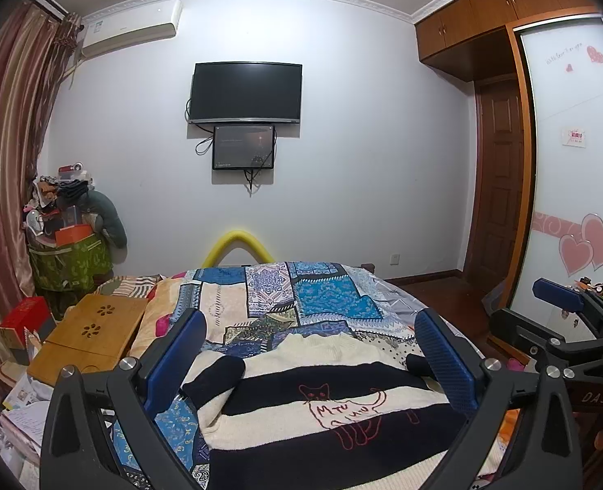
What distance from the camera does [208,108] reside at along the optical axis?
52.96 inches

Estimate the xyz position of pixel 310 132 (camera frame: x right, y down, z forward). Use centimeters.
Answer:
(5.6, -77.0, 160.9)

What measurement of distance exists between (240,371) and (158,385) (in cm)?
41.3

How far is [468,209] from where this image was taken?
2092 millimetres

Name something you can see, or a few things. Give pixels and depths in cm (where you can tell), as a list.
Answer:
- patchwork quilt (293,299): 80.3 cm
- smaller screen (243,148): 147.0 cm
- wooden lap desk (89,335)
- sweater (310,409): 32.8 cm
- television (246,92): 136.7 cm

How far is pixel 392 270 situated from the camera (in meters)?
2.087

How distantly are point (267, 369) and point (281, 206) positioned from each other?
1.362m

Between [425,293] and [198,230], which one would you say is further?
[425,293]

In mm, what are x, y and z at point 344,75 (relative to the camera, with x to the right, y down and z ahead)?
(305, -1245, 1529)

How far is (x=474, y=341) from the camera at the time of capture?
4.150 feet

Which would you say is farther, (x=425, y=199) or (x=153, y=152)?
(x=425, y=199)

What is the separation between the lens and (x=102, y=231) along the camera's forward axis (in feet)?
4.317

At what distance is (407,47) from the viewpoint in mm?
1534

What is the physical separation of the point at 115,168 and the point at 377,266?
7.154 feet

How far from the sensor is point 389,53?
1.530 metres

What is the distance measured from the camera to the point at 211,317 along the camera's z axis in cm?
74.9

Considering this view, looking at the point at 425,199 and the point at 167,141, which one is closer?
the point at 167,141

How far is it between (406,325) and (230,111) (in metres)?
1.498
